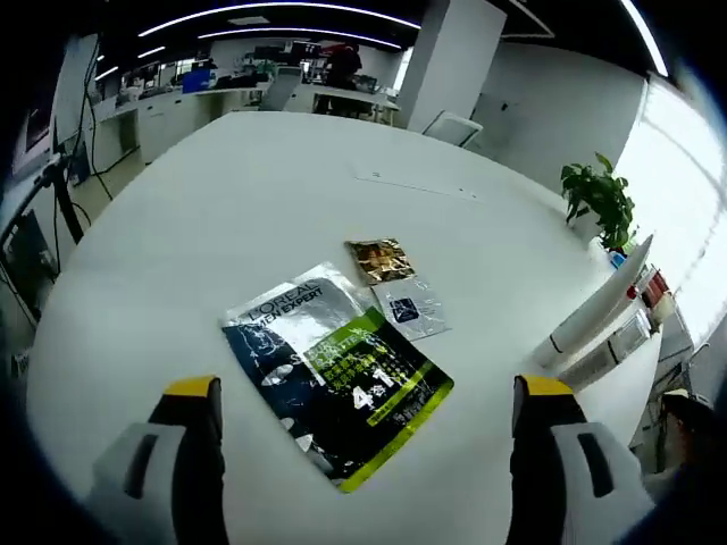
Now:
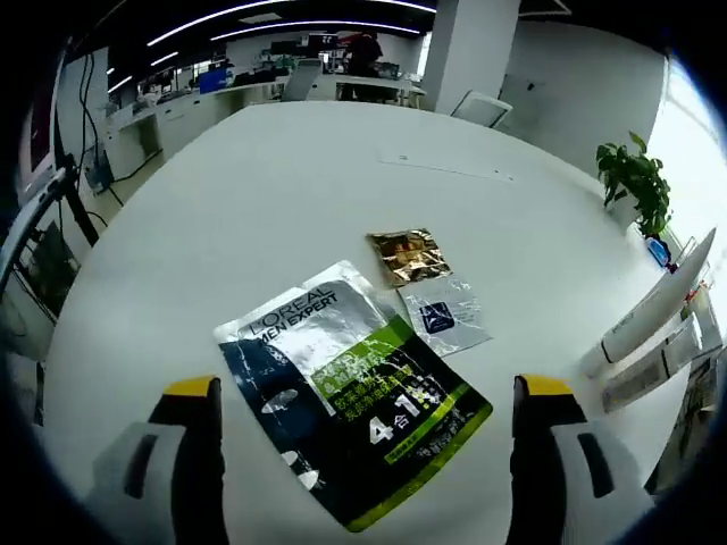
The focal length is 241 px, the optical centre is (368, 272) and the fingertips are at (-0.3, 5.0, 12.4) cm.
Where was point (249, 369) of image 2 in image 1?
[250, 349]
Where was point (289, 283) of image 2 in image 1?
[279, 278]
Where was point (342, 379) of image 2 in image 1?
[329, 355]
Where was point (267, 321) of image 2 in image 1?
[264, 309]
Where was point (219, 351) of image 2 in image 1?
[222, 334]
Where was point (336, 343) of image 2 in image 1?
[323, 327]
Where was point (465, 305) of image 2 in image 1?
[427, 302]
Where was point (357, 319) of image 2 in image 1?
[339, 309]
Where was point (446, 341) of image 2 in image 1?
[413, 329]
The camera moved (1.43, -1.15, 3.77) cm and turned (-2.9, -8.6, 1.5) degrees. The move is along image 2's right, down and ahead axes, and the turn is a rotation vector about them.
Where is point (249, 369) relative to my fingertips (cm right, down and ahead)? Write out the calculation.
Match in image 1: (250, 349)
Lens distortion: large, but it mostly cancels out here
Corrected for the turn = (250, 349) rotated by (2.9, 8.6, -1.5) degrees = (295, 334)
Shift in x = 295 − 249 = 46 px
Pixels from centre = 295 − 368 = -73 px
Depth = (focal length × move right − pixels from centre × move ahead) / shift = (241 × 1.43 − (-73) × 3.77) / 46 = (344.63 − (-275.21)) / 46 = 619.84 / 46 = 13.5 cm
Right of the camera ≈ -7.9 cm
Down from the camera ≈ 6.4 cm
Offset = (right, down, depth) − fingertips = (-7.9, 6.4, 13.5) − (-0.3, 5.0, 12.4) = (-7.6, 1.4, 1.1) cm
Between the fingers? no
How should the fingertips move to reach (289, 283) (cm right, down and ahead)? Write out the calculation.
Match in image 1: (279, 278)
Lens distortion: small
Corrected for the turn = (279, 278) rotated by (2.9, 8.6, -1.5) degrees = (318, 268)
Shift in x = 318 − 289 = 29 px
Pixels from centre = 318 − 368 = -50 px
Depth = (focal length × move right − pixels from centre × move ahead) / shift = (241 × 1.43 − (-50) × 3.77) / 29 = (344.63 − (-188.5)) / 29 = 533.13 / 29 = 18.4 cm
Right of the camera ≈ -6.3 cm
Down from the camera ≈ 0.9 cm
Offset = (right, down, depth) − fingertips = (-6.3, 0.9, 18.4) − (-0.3, 5.0, 12.4) = (-6.0, -4.1, 6.0) cm
Between the fingers? no
